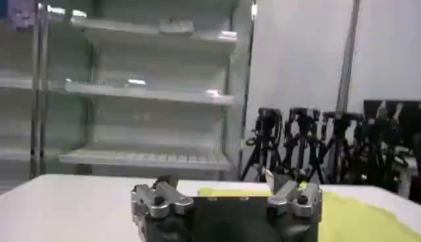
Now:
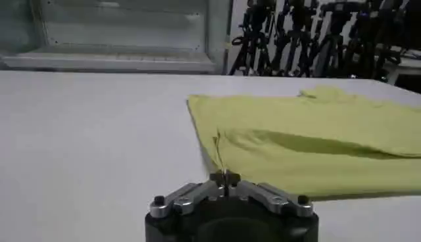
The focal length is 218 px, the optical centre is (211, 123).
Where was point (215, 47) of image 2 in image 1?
[231, 147]
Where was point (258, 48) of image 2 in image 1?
[269, 150]
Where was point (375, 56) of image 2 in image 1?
[383, 156]
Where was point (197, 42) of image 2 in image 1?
[215, 141]
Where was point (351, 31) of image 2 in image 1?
[355, 133]
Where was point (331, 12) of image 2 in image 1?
[332, 119]
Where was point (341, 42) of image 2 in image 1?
[346, 143]
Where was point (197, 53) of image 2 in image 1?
[215, 152]
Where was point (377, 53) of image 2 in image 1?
[384, 153]
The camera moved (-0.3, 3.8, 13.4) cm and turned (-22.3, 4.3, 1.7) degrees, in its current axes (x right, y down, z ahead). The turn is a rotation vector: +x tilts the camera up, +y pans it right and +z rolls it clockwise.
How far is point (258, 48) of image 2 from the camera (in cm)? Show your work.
Match in image 1: (269, 150)
Lens distortion: small
Corrected for the turn = (269, 150) rotated by (22.3, -4.3, -1.7) degrees = (253, 62)
Parallax in y = 62 - 48 = 14 px
Pixels from centre = 62 - 123 = -61 px
Depth = (focal length × move down - pixels from centre × move ahead) / parallax = (218 × 3.8 - (-61) × 13.4) / 14 = (828.4 - (-817.4)) / 14 = 1645.8 / 14 = 117.6 cm
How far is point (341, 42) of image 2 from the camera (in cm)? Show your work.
Match in image 1: (346, 143)
Lens distortion: small
Corrected for the turn = (346, 143) rotated by (22.3, -4.3, -1.7) degrees = (329, 53)
Parallax in x = 329 - 341 = -12 px
Pixels from centre = 329 - 211 = 118 px
Depth = (focal length × move right - pixels from centre × move ahead) / parallax = (218 × (-0.3) - 118 × 13.4) / (-12) = (-65.4 - 1581.2) / (-12) = -1646.6 / (-12) = 137.2 cm
